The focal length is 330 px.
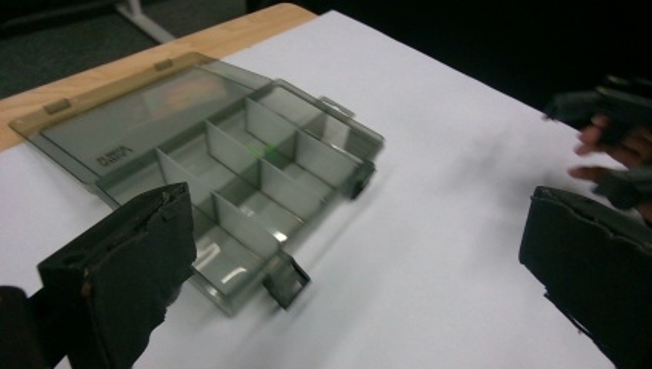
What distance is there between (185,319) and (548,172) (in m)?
0.402

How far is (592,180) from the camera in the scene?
0.343m

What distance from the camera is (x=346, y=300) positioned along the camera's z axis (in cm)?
24.8

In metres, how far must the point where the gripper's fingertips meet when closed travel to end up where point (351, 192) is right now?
0.184

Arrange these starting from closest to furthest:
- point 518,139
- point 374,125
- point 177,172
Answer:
point 177,172 < point 374,125 < point 518,139

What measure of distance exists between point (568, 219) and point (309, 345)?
0.629 ft

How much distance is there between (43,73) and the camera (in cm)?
131.8

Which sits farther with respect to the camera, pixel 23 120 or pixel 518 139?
pixel 518 139

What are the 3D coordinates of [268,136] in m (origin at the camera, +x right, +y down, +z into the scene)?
(-0.056, -0.047, 0.324)

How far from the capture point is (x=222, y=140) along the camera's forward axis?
0.932 feet

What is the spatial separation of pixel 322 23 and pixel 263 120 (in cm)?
28.9

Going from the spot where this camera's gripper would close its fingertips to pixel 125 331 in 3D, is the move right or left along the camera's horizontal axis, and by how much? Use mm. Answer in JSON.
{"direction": "left", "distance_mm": 47}

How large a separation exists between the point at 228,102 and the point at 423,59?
31.1 cm

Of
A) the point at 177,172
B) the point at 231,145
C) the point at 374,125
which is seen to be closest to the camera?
the point at 177,172

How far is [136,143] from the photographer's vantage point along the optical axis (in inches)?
11.68

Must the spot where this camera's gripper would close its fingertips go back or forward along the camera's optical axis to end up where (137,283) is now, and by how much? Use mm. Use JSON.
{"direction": "back", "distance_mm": 49}

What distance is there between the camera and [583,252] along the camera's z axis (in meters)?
0.070

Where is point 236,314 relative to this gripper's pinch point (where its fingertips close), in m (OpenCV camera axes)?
(-0.071, 0.081, 0.113)

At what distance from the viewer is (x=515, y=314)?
0.265m

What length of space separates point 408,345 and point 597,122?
0.259 m

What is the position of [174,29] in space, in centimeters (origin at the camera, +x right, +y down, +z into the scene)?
(-76.2, -77.9, 166.6)

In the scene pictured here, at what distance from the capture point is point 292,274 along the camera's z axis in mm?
231

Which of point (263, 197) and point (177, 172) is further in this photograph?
point (263, 197)

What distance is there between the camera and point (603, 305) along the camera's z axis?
0.217 ft

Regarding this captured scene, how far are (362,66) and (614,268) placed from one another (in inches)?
17.22

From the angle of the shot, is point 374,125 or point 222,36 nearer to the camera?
point 374,125

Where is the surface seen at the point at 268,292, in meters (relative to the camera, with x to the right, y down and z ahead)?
(-0.042, 0.078, 0.240)
